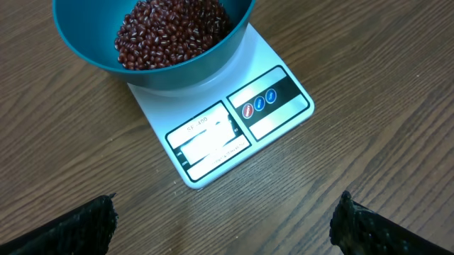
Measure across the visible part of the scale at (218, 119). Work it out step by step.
True span ≈ 15.3 cm
Opposite edges: (159, 139), (284, 63)
Apparent span = √((284 − 159)² + (139 − 63)²) = 146 px
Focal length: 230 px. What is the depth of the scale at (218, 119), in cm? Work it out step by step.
Distance from the camera = focal length × true span / apparent span = 230 × 15.3 / 146 = 24.1 cm
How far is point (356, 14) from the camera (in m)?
0.28
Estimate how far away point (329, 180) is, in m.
0.23
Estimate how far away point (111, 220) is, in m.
0.09
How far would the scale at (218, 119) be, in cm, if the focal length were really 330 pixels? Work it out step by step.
Distance from the camera = focal length × true span / apparent span = 330 × 15.3 / 146 = 34.6 cm
